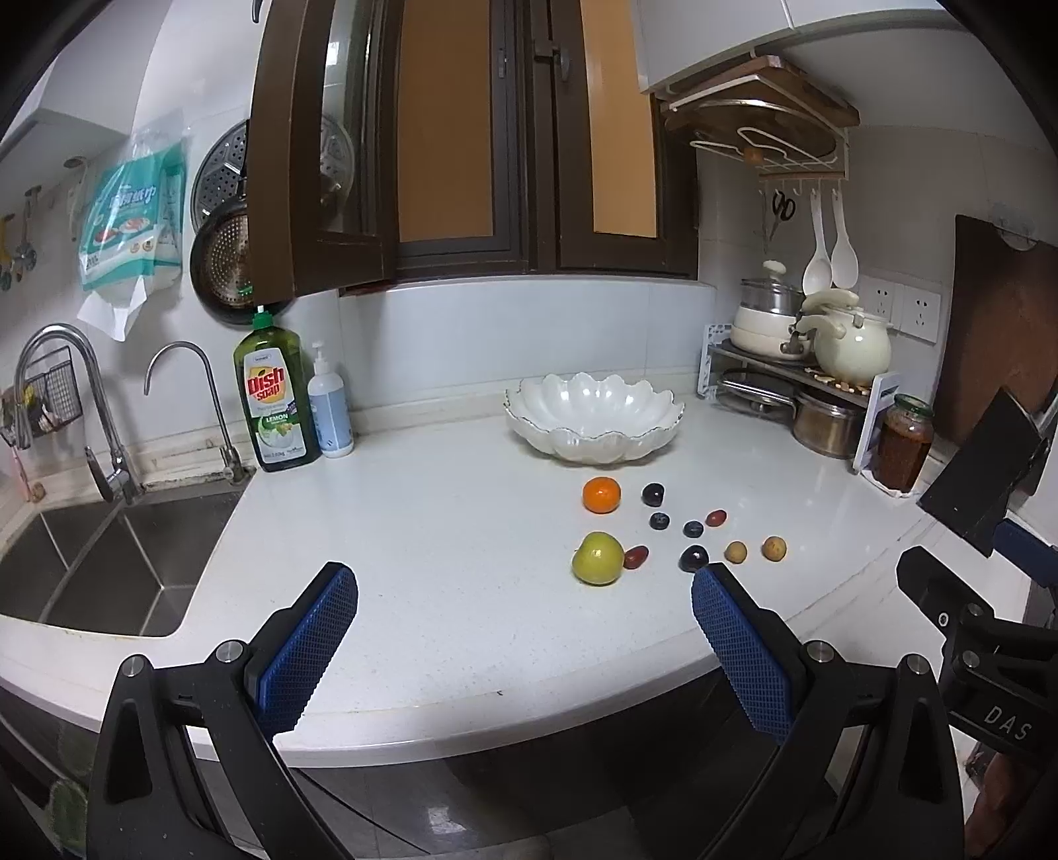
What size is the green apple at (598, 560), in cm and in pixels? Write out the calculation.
Real size ~ 4.7 cm
Opposite edges: (586, 582), (613, 537)
Size in the image = sqrt((613 - 586)**2 + (582 - 537)**2) = 52 px
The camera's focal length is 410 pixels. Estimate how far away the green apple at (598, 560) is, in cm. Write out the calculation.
Distance = focal length * real size / size in the image = 410 * 4.7 / 52 = 37.1 cm
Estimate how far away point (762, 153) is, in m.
0.473
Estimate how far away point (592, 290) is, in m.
0.720
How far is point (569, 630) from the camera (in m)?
0.314
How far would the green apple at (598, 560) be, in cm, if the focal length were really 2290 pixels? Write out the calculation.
Distance = focal length * real size / size in the image = 2290 * 4.7 / 52 = 207.0 cm
